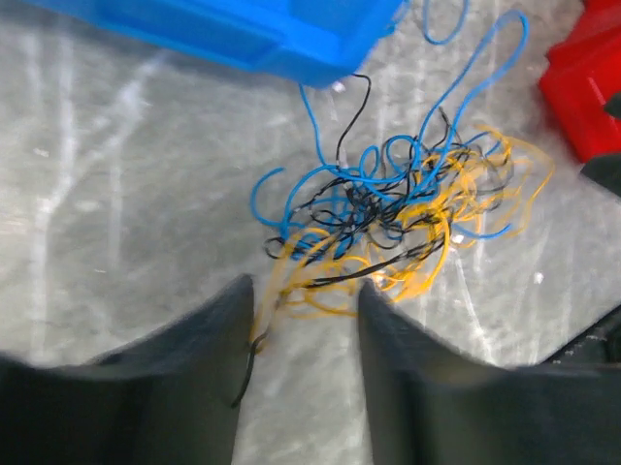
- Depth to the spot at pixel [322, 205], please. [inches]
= 10.0
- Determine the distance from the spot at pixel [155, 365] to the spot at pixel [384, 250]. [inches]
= 8.6
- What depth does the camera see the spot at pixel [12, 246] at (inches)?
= 7.1
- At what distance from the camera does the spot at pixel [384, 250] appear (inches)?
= 10.9
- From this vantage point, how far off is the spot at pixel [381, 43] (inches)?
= 10.9
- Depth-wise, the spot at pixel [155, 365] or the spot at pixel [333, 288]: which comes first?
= spot at pixel [155, 365]
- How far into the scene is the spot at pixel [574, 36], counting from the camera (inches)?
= 13.9
